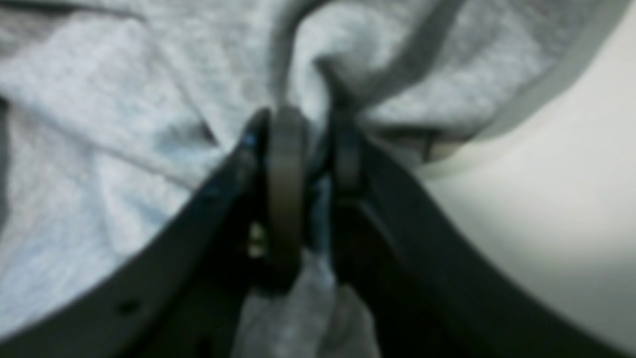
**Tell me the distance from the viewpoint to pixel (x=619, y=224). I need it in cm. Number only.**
12.0

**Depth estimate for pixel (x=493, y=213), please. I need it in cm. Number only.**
12.7

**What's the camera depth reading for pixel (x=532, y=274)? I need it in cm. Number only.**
12.2

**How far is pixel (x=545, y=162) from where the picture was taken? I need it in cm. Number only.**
12.6

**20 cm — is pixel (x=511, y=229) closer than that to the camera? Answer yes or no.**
Yes

